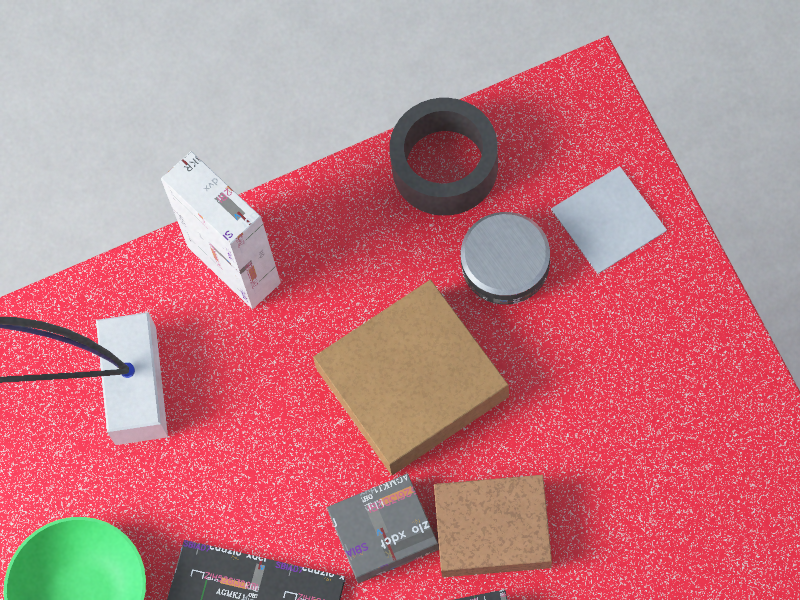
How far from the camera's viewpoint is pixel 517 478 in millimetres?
2026

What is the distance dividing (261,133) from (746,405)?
1.234 m

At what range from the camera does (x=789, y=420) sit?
6.764 feet

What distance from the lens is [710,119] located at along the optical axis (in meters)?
3.107

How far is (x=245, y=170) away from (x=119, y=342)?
42.17 inches

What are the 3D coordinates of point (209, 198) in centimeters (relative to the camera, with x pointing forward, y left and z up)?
(197.8, 17.1, 9.1)

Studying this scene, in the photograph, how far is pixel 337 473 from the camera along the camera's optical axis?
2.067 metres

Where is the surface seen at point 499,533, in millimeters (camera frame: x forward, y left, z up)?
(2009, -91, -213)

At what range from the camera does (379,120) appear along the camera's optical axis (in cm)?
313.3

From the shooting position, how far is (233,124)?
10.311 ft

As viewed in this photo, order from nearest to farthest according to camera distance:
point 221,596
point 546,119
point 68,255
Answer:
1. point 221,596
2. point 546,119
3. point 68,255

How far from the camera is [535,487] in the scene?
2022 mm

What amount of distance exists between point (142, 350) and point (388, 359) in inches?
9.08

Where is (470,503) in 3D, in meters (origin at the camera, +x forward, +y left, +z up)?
(2.020, -0.065, -0.186)

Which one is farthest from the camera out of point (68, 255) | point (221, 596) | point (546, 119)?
point (68, 255)

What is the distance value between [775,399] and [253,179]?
121.3 cm

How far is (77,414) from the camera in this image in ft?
6.890

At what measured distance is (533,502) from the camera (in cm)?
201.7

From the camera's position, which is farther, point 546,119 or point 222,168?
point 222,168

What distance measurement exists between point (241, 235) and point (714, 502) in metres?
0.501

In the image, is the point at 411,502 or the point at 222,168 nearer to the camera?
the point at 411,502

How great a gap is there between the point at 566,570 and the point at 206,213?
1.520 feet
